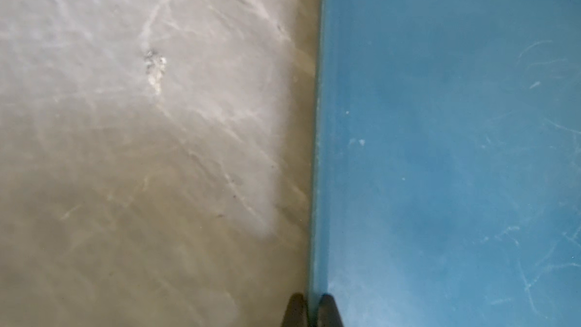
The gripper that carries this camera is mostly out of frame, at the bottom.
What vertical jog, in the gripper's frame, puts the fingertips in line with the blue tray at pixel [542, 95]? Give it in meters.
up by 0.038 m
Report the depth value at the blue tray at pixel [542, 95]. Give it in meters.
0.135 m
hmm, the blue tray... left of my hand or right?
right
